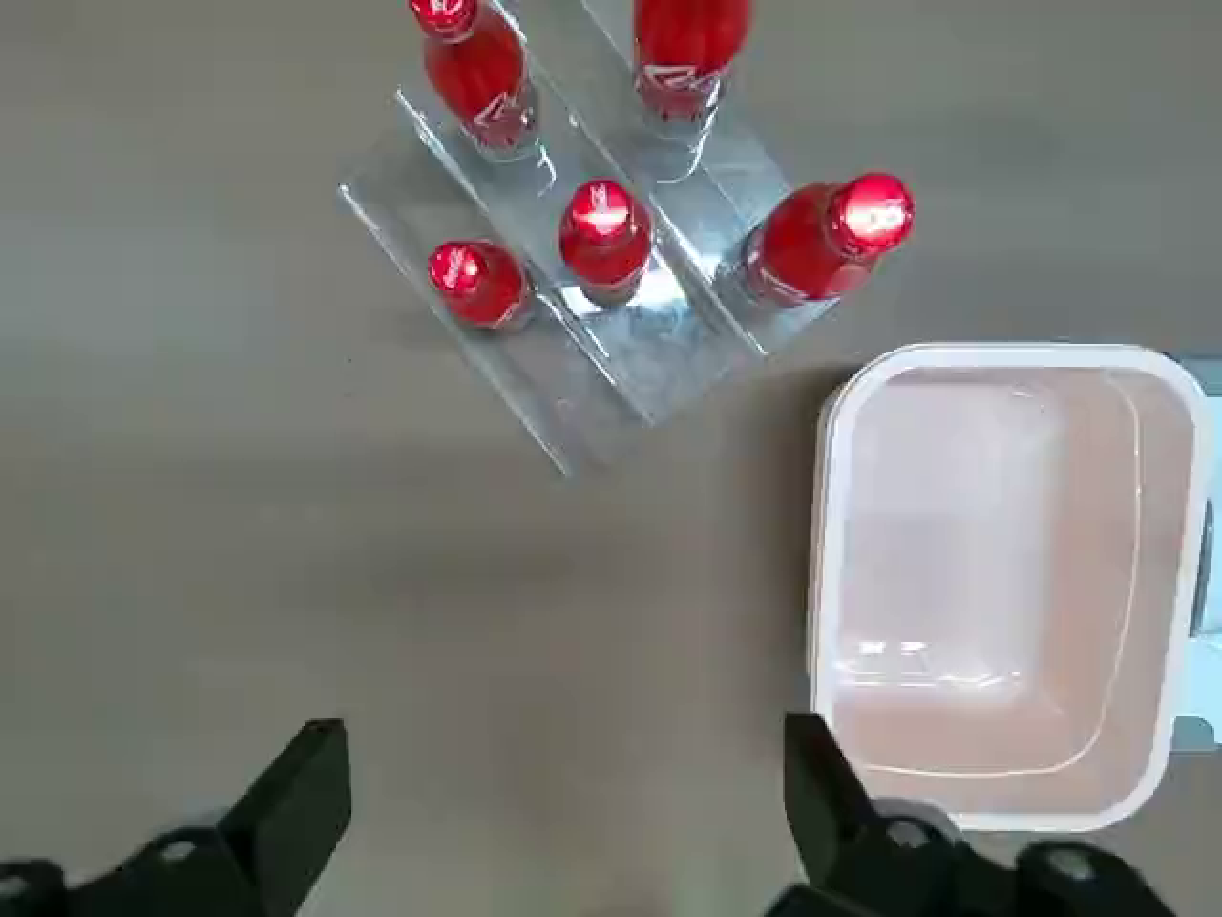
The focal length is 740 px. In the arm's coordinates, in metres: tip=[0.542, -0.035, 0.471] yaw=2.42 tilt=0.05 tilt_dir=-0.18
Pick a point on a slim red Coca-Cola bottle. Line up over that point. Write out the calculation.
Slim red Coca-Cola bottle: pixel (604, 224)
Spot straight below the gripper: (630, 448)
Gap right in the picture: about -0.004 m
Gap up in the picture: about 0.133 m
Picture right, in the arm's axes = (cos(yaw), sin(yaw)) = (cos(2.42), sin(2.42)) = (-0.751, 0.661)
Picture up, in the arm's axes = (-sin(yaw), cos(yaw)) = (-0.661, -0.751)
Move = gap right * picture right + gap up * picture up = -0.004 * (-0.751, 0.661) + 0.133 * (-0.661, -0.751) = (-0.085, -0.103) m
New position = tip + move = (0.542, -0.035) + (-0.085, -0.103) = (0.457, -0.138) m
Distance to move = sqrt((-0.085)^2 + (-0.103)^2) = 0.134 m
Already lined up (within 0.02 m)? 0.134 >= 0.02, so no
